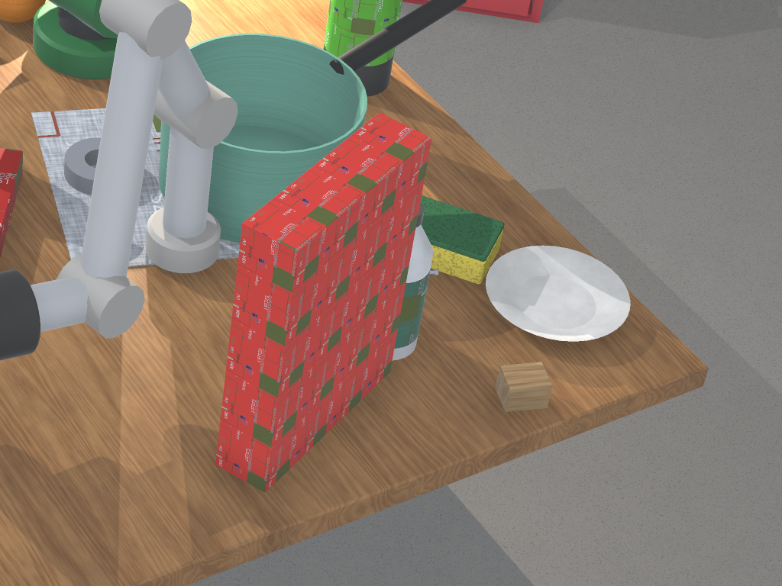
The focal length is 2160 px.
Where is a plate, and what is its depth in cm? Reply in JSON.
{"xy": [557, 293], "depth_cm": 210.3}
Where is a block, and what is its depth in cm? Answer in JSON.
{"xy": [523, 387], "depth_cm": 195.4}
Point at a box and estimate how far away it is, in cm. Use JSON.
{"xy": [319, 298], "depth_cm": 176.0}
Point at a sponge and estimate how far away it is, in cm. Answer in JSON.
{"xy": [460, 239], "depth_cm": 209.6}
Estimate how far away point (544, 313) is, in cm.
207.7
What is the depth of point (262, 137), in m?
2.230
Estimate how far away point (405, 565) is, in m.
3.068
